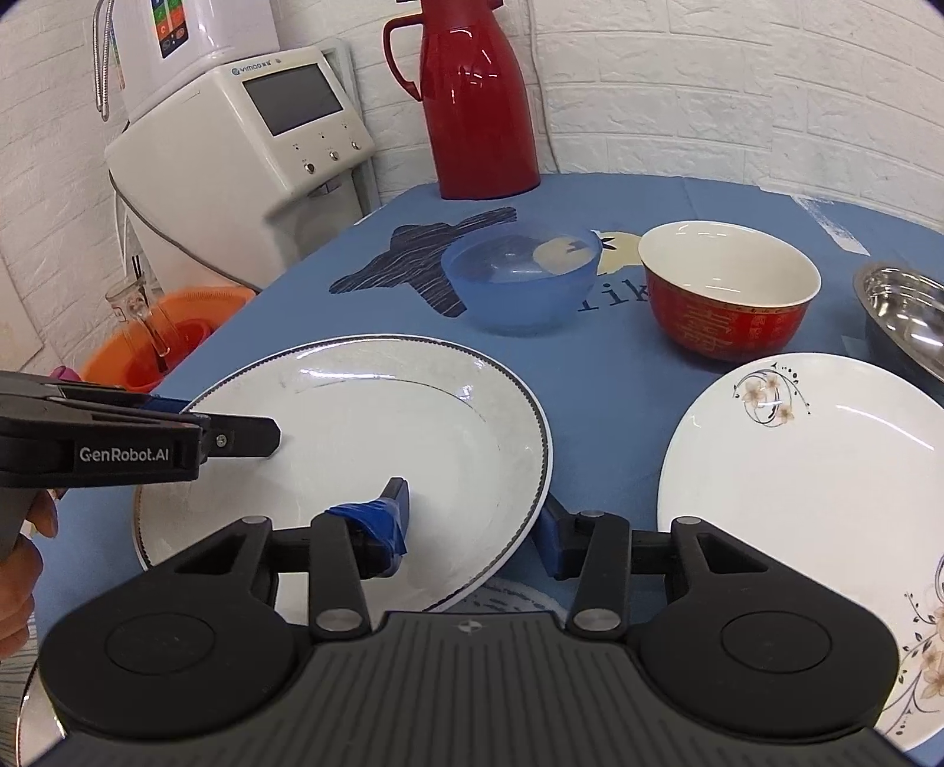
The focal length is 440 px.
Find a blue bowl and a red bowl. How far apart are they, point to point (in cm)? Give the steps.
Blue bowl: pixel (529, 288), depth ≈ 23.8 cm
Red bowl: pixel (696, 270), depth ≈ 25.2 cm
Gap in the image plane ≈ 11.5 cm
Depth gap = 25.2 − 23.8 = 1.4 cm
Total distance = √(gap in the image plane² + depth gap²) = √(11.5² + 1.4²) = 11.6 cm
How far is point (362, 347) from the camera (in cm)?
20.5
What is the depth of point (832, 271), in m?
0.284
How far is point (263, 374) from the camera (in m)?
0.197
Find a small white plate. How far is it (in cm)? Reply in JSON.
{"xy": [811, 456], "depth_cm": 15.5}
